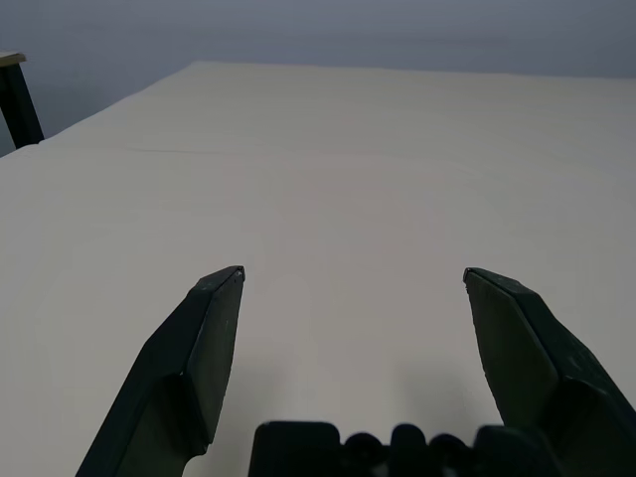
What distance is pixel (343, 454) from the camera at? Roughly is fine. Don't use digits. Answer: Six centimetres
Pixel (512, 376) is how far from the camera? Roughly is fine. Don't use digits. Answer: Nine centimetres
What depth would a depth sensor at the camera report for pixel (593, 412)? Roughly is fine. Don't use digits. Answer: Seven centimetres
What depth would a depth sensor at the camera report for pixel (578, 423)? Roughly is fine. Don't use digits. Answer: Seven centimetres
